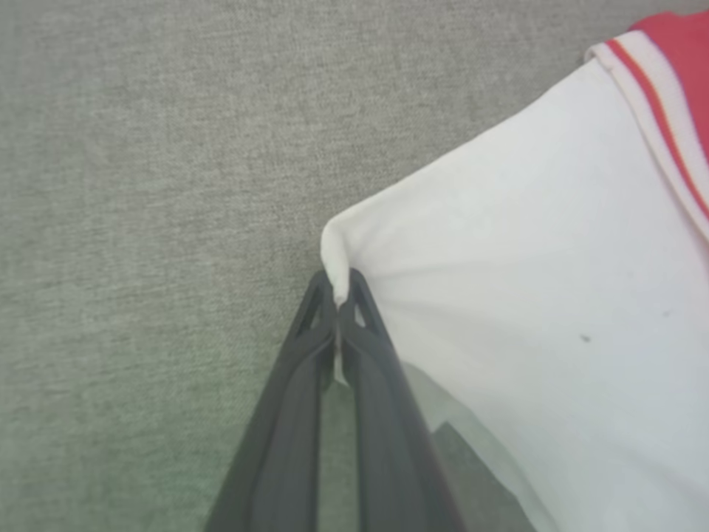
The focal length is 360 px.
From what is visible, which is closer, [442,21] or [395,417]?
[395,417]

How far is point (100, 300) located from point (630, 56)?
181mm

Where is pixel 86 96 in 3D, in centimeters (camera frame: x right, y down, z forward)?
(-8.5, -5.4, 10.9)

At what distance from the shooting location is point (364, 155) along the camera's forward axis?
109 mm

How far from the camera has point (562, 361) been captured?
0.337 feet

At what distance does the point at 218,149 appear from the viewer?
108 millimetres

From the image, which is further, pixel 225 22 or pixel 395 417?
pixel 225 22

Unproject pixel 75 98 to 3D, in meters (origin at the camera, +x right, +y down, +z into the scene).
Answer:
(-0.088, -0.053, 0.109)

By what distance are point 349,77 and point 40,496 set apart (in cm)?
15.0

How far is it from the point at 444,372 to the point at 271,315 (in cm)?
5.1

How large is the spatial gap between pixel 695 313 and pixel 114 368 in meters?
0.168

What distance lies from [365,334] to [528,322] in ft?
0.173

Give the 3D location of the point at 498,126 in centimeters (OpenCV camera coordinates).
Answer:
(4.5, -4.4, 11.2)

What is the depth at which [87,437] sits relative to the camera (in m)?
0.096

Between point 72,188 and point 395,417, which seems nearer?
point 395,417

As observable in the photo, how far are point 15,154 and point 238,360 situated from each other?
95 mm

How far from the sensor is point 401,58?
0.115 m

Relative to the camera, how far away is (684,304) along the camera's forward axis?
0.106 m

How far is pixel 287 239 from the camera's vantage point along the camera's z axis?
104 millimetres

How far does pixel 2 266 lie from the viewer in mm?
100

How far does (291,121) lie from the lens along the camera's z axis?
0.110 meters
